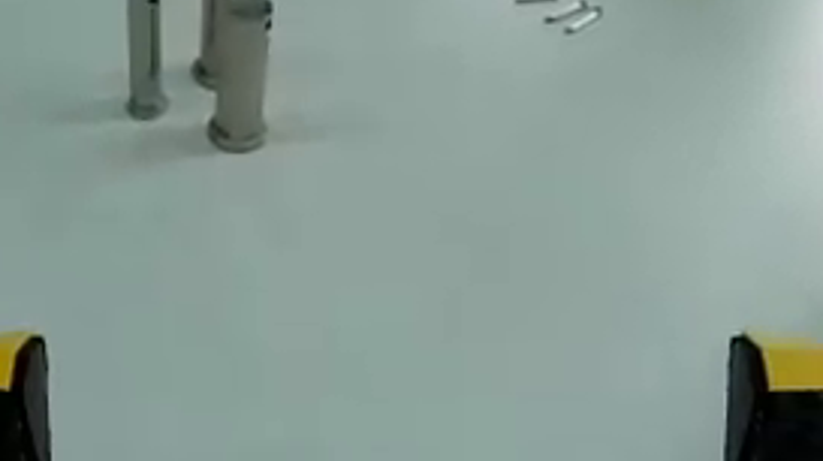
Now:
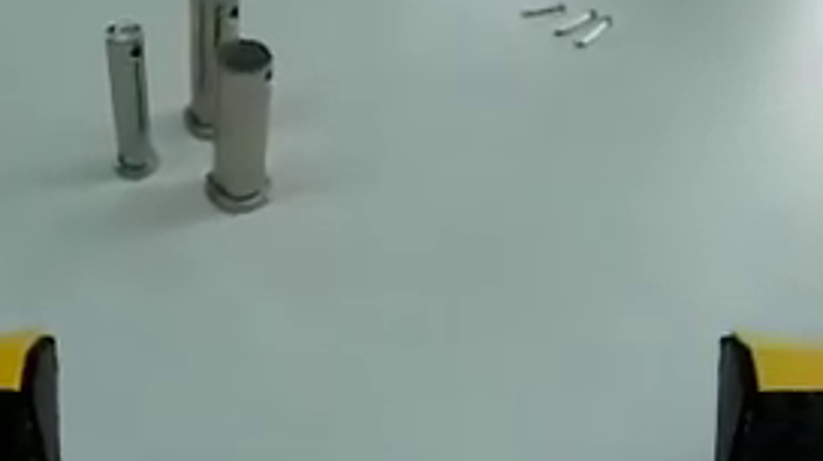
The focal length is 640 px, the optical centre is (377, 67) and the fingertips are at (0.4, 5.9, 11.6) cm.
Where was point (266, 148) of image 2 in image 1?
[264, 94]
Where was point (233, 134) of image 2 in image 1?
[235, 80]
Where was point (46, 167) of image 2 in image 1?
[59, 107]
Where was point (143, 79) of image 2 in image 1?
[157, 27]
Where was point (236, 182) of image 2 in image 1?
[236, 126]
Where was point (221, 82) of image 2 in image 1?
[227, 33]
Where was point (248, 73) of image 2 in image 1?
[251, 22]
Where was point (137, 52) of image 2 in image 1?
[154, 0]
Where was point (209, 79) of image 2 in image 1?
[217, 33]
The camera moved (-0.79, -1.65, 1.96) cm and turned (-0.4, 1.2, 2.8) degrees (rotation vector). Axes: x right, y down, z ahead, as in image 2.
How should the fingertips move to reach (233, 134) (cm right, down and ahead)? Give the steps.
Same point in image 1: (235, 80)
Lens distortion: small
Without the rotation = (235, 80) rotated by (0.4, -1.2, -2.8) degrees = (222, 83)
Shift in y = 83 - 134 = -51 px
Pixels from centre = 83 - 67 = 16 px
Depth = (focal length · move down - pixels from centre · move ahead) / shift = (640 · (-1.65) - 16 · 1.96) / (-51) = (-1056 - 31.36) / (-51) = -1087.36 / (-51) = 21.3 cm
Right of the camera = (x - centre x) · depth / focal length = (233 - 377) · 21.3 / 640 = -4.8 cm
Down from the camera = (y - centre y) · depth / focal length = (134 - 67) · 21.3 / 640 = 2.2 cm
From the fingertips = (right, down, depth) - fingertips = (-4.8, 2.2, 21.3) - (0.4, 5.9, 11.6) = (-5.2, -3.7, 9.7) cm
Between the fingers? no
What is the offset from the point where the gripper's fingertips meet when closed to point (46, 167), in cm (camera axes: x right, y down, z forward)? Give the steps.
Same point in image 1: (59, 107)
Lens distortion: too large to triangulate
Depth by eye ≈ 23.0 cm
Right of the camera ≈ -13.3 cm
Down from the camera ≈ 4.0 cm
From the fingertips = (right, down, depth) - fingertips = (-13.3, 4.0, 23.0) - (0.4, 5.9, 11.6) = (-13.7, -1.9, 11.4) cm
Between the fingers? no
